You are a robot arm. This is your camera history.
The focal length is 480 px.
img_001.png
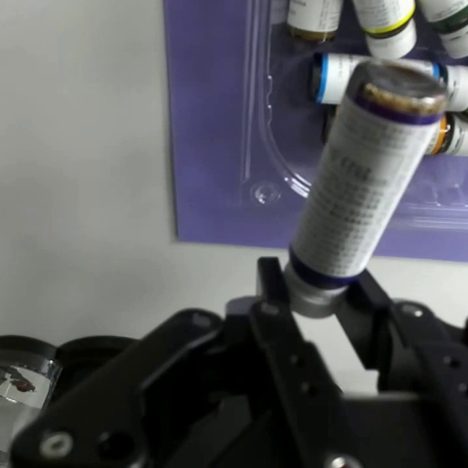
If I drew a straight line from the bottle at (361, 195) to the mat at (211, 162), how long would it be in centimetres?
That's roughly 17.5 cm.

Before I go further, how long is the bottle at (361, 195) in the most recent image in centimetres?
Best guess, 8.1 cm.

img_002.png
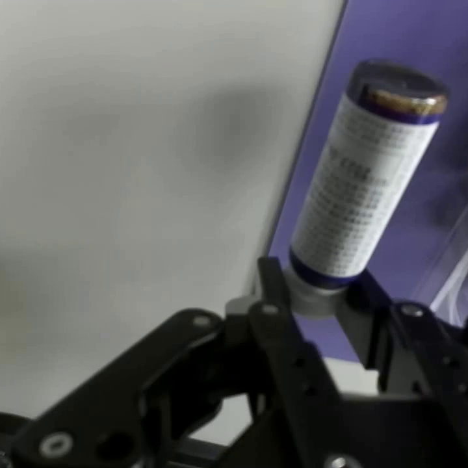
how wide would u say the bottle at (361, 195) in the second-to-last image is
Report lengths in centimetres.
Best guess: 2.3 cm.

